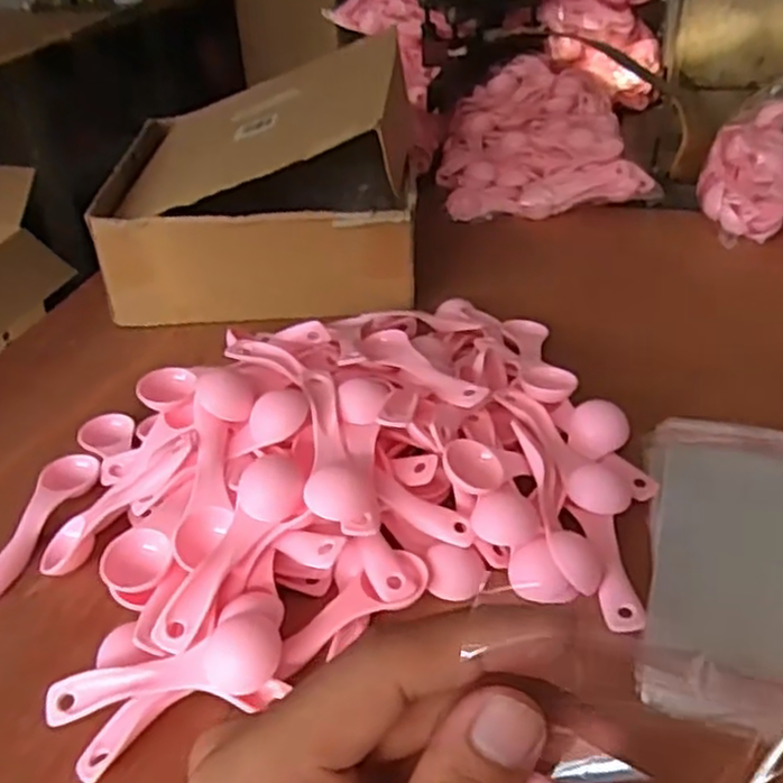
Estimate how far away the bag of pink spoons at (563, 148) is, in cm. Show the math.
Edges: (436, 179), (655, 180)
Actual size ≈ 25.5 cm
Size in the image = sqrt((655 - 436)^2 + (180 - 179)^2) = 219 px
Focal length ≈ 810 px
Depth = focal length * actual size / size in the image = 810 * 25.5 / 219 = 94.3 cm
